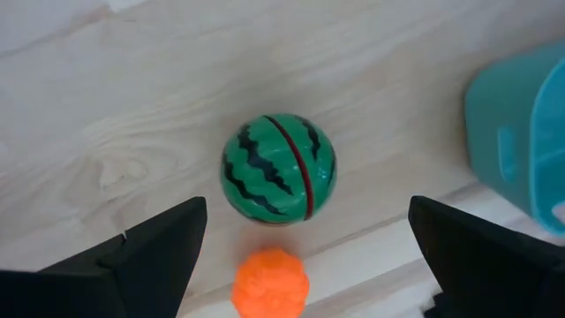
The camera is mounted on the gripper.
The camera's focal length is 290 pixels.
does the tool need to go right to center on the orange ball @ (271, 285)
nope
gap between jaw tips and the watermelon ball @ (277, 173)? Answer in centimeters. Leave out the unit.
3
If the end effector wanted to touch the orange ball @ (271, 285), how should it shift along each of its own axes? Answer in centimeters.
left by 2, then down by 7, then forward by 4
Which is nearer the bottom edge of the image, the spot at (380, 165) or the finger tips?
the finger tips
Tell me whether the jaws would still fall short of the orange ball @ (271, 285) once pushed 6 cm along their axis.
nope
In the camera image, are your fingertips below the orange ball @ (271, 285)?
nope
